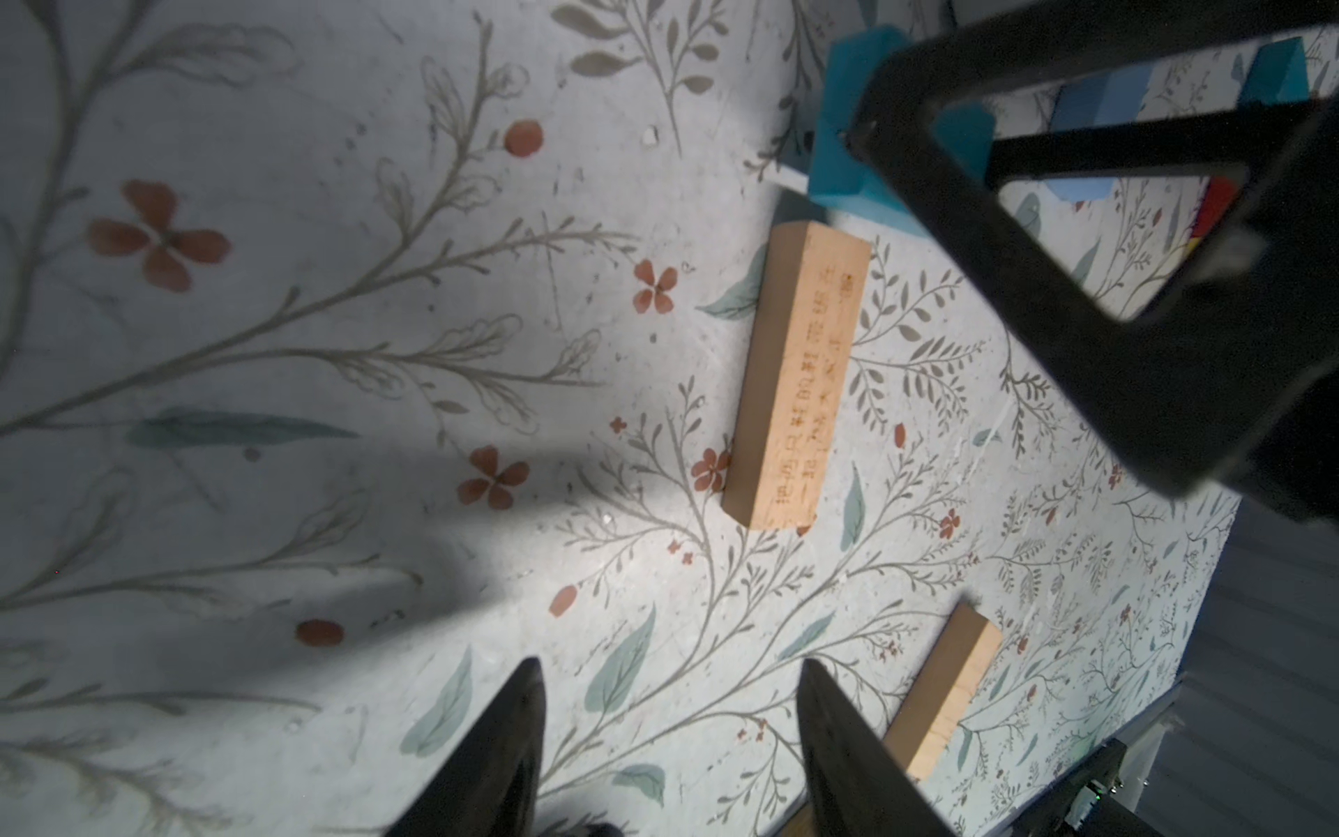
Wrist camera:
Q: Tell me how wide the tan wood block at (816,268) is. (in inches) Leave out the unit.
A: 1.1
